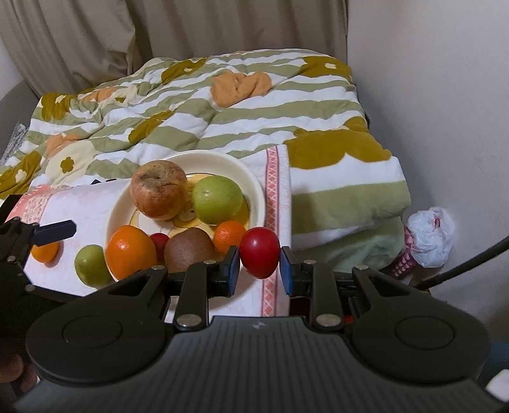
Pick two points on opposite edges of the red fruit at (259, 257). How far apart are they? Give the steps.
Actual span ≈ 3.2 cm
Endpoints: (259, 227), (259, 279)
Apparent span = 279 - 227 = 52 px
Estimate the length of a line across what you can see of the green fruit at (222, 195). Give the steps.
Actual span ≈ 5.3 cm
Endpoints: (194, 207), (240, 189)
Apparent span = √((240 - 194)² + (207 - 189)²) = 49 px
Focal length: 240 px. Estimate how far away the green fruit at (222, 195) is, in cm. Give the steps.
Depth = focal length × actual span / apparent span = 240 × 5.3 / 49 = 26.0 cm
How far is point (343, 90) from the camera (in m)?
0.698
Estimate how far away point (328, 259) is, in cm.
48.9
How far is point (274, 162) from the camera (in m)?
0.333
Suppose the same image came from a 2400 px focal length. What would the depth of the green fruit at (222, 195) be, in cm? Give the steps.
Depth = focal length × actual span / apparent span = 2400 × 5.3 / 49 = 259.6 cm
